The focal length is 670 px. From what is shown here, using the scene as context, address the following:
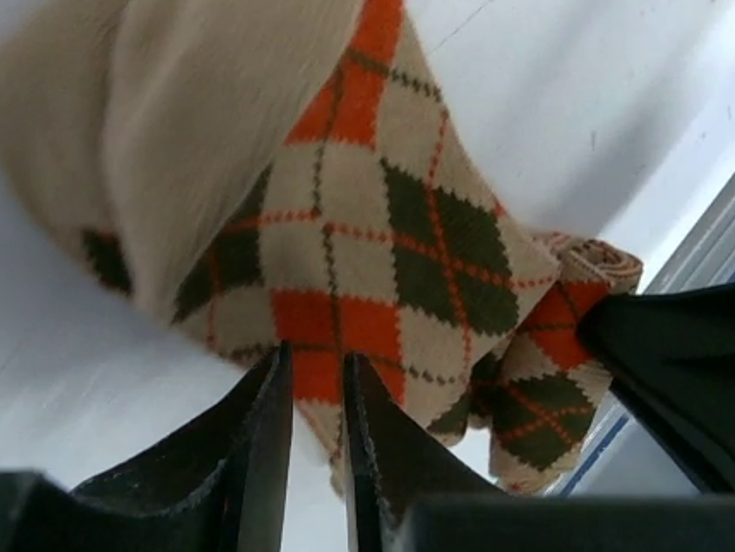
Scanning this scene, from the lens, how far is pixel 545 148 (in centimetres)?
19.7

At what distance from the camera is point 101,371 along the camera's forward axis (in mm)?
137

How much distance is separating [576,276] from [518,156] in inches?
1.78

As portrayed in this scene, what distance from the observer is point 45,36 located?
0.098 metres

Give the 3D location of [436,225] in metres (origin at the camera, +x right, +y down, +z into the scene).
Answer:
(0.016, -0.012, 0.156)

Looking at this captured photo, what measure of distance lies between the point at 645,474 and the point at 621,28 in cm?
34.8

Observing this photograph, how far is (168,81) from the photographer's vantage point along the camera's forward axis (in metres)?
0.096

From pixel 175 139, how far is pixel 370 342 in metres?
0.075

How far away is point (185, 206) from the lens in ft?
0.341

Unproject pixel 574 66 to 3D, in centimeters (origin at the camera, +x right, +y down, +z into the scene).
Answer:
(5.7, -5.7, 18.6)

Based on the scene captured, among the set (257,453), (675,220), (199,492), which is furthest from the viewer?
(675,220)

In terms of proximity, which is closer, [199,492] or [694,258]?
[199,492]

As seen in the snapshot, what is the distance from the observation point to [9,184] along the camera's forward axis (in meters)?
0.106

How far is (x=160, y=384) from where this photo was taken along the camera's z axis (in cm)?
14.9

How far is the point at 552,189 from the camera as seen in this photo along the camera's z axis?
21.1 cm

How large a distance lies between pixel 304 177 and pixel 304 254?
1.7cm

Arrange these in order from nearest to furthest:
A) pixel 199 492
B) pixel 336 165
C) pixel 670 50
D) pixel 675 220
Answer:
pixel 199 492 → pixel 336 165 → pixel 670 50 → pixel 675 220

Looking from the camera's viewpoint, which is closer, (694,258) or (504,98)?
(504,98)

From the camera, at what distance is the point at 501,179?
0.191 metres

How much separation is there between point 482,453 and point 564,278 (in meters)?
0.105

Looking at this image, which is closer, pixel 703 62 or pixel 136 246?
pixel 136 246

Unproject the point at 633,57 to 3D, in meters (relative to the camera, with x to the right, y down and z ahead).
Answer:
(0.078, -0.065, 0.201)

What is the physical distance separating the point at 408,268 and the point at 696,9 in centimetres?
13.3
